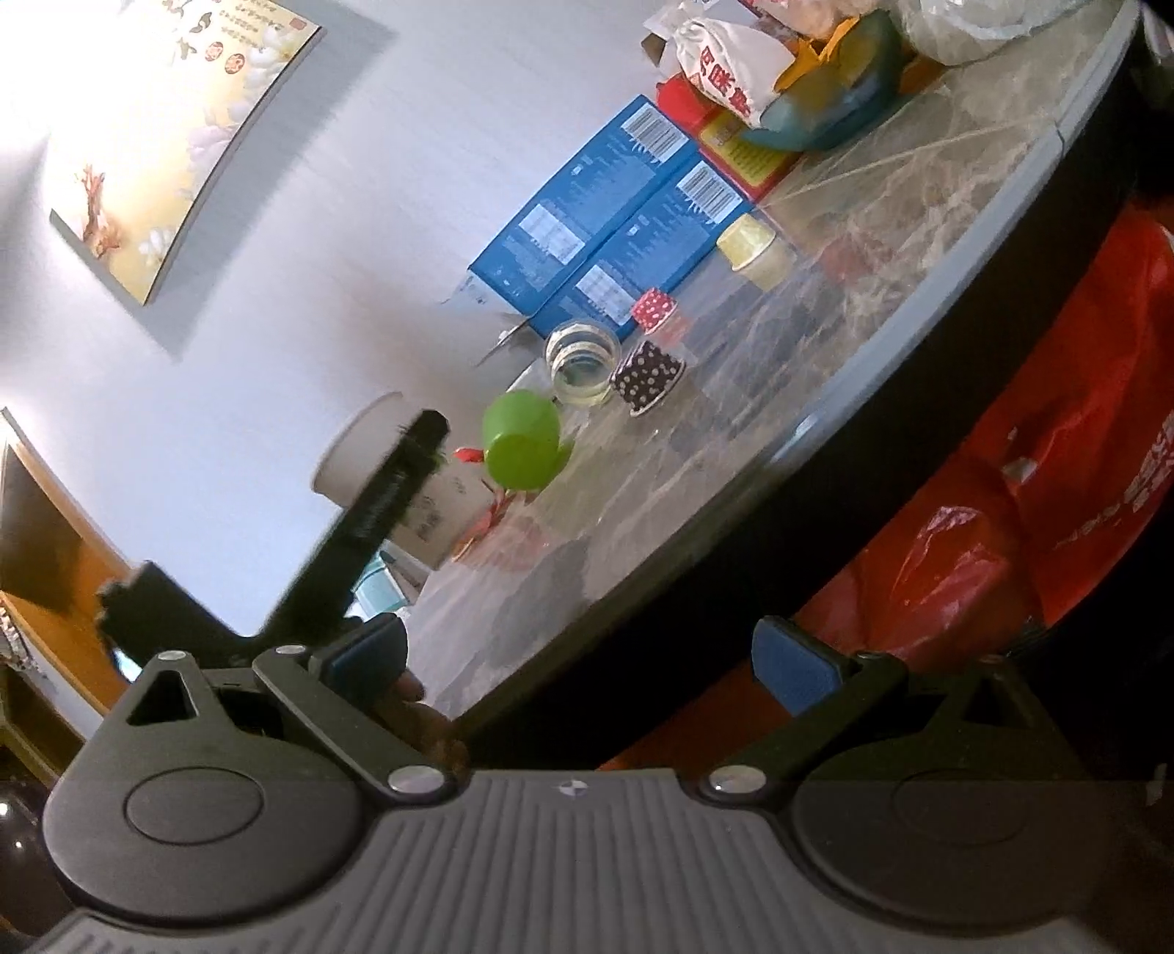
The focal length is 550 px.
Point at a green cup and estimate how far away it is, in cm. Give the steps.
Pixel: (519, 425)
Edges: (484, 459), (559, 424)
Apparent size = √((559 - 484)² + (459 - 424)²) = 83 px
Physical size ≈ 6.8 cm
Distance = focal length · physical size / apparent size = 550 · 6.8 / 83 = 45.1 cm
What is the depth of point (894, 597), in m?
0.293
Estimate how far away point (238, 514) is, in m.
1.008
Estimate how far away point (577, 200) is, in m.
0.570
